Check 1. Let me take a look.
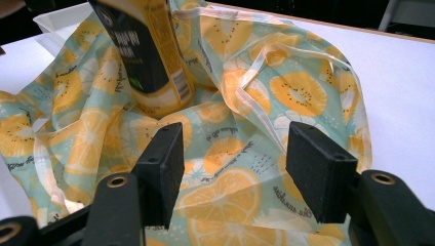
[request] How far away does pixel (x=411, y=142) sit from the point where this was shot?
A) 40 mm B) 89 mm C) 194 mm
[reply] C)
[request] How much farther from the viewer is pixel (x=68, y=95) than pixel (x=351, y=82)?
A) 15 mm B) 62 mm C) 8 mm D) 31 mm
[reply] D)
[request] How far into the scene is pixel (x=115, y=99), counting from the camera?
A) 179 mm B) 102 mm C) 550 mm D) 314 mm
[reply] A)
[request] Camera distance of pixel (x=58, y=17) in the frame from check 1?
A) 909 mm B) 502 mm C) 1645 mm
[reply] B)
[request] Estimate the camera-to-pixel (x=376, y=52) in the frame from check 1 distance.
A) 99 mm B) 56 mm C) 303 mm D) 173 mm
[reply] C)
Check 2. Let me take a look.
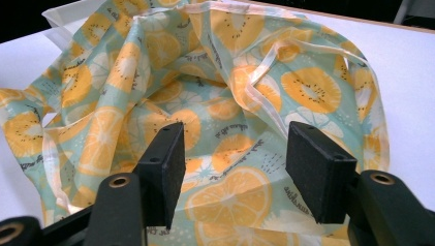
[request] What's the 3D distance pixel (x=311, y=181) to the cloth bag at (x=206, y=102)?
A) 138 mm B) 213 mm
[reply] A)
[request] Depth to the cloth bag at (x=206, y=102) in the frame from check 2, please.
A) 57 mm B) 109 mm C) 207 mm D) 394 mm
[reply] C)
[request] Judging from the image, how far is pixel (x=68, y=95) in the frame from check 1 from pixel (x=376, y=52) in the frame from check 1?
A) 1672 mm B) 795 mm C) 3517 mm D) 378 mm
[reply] D)
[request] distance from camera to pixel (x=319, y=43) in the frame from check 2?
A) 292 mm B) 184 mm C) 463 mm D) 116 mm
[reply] B)
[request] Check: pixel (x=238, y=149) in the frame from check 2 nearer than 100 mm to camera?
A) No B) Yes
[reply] A)
